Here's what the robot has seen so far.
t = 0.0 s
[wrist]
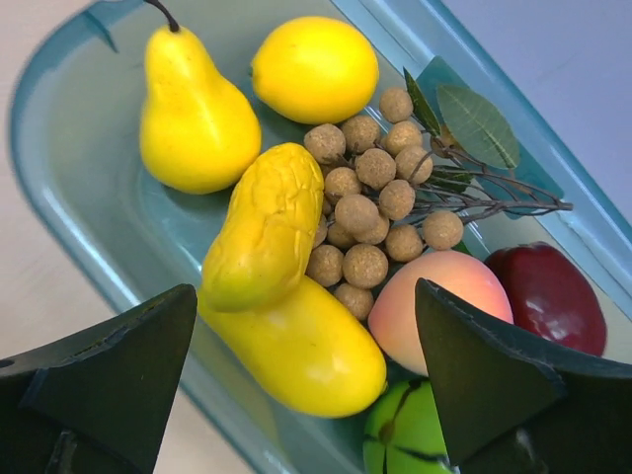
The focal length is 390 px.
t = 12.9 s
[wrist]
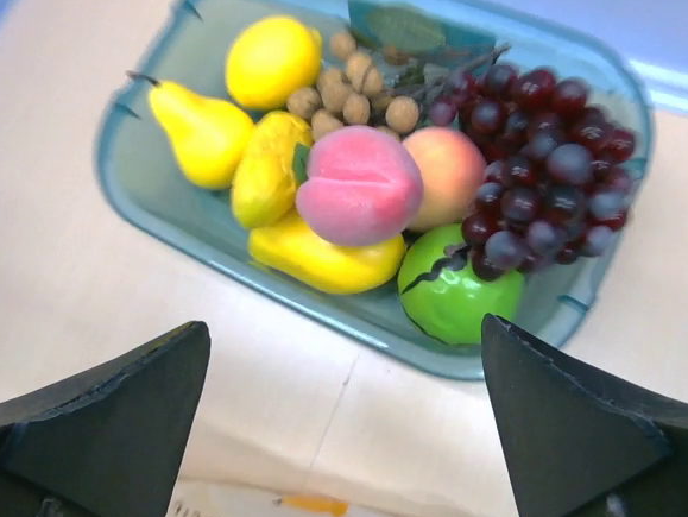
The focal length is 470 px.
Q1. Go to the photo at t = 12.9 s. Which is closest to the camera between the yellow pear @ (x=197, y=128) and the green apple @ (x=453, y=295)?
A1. The green apple, by the look of it.

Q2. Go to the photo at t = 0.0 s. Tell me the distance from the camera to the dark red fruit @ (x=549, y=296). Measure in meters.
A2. I'd say 0.219 m.

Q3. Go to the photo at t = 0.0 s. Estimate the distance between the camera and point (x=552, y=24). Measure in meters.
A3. Estimated at 0.241 m.

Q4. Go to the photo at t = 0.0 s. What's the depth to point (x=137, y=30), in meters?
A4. Approximately 0.272 m.

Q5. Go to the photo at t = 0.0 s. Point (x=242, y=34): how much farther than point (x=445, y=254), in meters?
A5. Depth difference is 0.072 m.

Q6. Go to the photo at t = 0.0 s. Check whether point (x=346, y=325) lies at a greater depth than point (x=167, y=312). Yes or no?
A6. Yes

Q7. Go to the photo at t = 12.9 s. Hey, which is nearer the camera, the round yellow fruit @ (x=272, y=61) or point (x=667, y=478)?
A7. point (x=667, y=478)

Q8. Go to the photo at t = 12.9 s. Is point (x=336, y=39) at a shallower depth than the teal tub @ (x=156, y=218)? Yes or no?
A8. No

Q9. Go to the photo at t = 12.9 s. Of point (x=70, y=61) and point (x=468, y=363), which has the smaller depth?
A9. It's point (x=468, y=363).

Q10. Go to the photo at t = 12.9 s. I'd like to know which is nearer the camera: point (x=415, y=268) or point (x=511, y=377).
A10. Point (x=511, y=377) is closer to the camera.

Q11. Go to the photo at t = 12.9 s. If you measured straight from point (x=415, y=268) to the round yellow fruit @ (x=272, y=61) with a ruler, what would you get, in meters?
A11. They're about 0.206 m apart.

